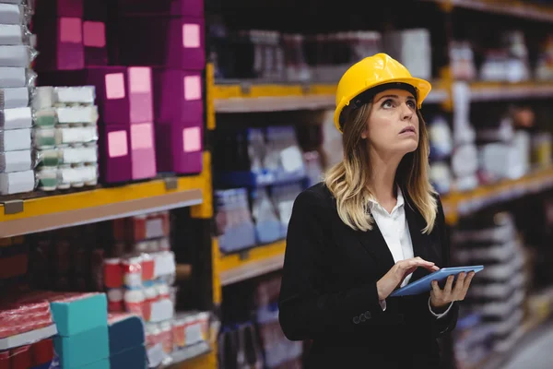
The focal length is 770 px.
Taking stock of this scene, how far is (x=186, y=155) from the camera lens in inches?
112

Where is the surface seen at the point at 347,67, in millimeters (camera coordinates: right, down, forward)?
(374, -619, 4105)

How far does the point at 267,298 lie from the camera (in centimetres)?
368

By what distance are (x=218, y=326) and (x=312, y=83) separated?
129 centimetres

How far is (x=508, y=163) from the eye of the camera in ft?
19.3

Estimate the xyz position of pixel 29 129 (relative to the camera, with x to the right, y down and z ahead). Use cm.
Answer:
(-70, -15, 218)

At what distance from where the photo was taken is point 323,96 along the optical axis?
12.4ft

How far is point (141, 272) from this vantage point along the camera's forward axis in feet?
8.90

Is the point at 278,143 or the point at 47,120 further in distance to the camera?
the point at 278,143

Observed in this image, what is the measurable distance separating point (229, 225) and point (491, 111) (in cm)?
406

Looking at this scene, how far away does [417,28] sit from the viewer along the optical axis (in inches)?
204

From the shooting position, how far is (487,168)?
5766 mm

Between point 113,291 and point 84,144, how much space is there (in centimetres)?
58

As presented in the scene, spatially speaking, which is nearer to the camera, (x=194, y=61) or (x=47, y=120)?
(x=47, y=120)

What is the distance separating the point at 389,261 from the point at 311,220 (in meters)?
0.24

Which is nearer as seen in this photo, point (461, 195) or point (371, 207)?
point (371, 207)

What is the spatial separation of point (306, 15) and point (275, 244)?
1691 millimetres

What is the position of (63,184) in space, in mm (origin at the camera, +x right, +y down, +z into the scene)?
(-626, 1, 2270)

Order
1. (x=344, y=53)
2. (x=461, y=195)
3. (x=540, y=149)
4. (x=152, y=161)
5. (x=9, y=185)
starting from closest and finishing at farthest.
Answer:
(x=9, y=185) → (x=152, y=161) → (x=344, y=53) → (x=461, y=195) → (x=540, y=149)

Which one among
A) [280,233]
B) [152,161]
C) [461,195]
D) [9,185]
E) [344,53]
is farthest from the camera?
[461,195]

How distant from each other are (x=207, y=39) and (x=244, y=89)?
31cm

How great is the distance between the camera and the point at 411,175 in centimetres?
235

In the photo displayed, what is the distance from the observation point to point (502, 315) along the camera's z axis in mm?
5785
